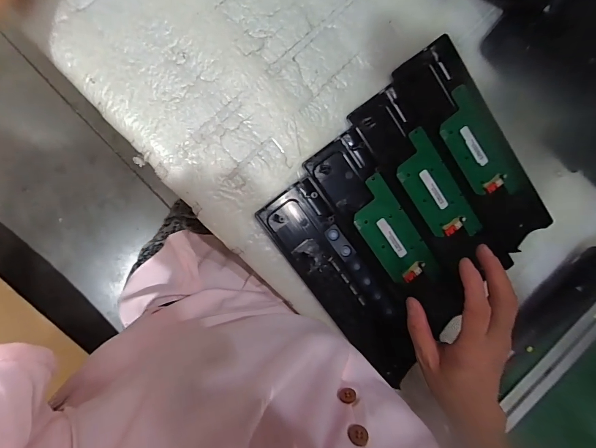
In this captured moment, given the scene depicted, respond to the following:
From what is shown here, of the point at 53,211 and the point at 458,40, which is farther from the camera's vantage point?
the point at 53,211

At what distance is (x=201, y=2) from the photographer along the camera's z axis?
32.6 centimetres

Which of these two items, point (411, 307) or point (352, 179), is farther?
point (352, 179)

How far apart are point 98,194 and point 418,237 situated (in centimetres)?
101.6

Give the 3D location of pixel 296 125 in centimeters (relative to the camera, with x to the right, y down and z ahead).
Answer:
(-0.2, -10.2, 35.2)

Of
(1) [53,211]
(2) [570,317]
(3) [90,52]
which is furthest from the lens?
(1) [53,211]

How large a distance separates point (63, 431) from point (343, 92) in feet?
1.145

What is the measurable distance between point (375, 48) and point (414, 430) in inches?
13.93

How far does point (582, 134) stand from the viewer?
2.053ft

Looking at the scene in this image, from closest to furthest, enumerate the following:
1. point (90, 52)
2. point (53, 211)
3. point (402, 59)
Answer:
point (90, 52)
point (402, 59)
point (53, 211)

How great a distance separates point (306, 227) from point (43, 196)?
39.38 inches

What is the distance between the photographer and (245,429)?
0.157 m

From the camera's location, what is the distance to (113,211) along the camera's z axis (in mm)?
1052

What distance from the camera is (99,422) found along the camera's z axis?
0.507 feet

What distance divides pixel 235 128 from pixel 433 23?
244 mm

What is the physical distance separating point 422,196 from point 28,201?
1.105m

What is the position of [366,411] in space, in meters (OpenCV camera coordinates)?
(0.043, 0.119, 0.214)

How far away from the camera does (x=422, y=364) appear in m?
0.310

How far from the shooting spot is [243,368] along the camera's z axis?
0.623 feet

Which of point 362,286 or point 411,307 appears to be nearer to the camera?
point 411,307

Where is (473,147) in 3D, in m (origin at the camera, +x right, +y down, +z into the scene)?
(0.197, -0.086, 0.383)

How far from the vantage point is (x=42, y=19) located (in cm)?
29.9

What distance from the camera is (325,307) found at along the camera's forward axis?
0.364 m
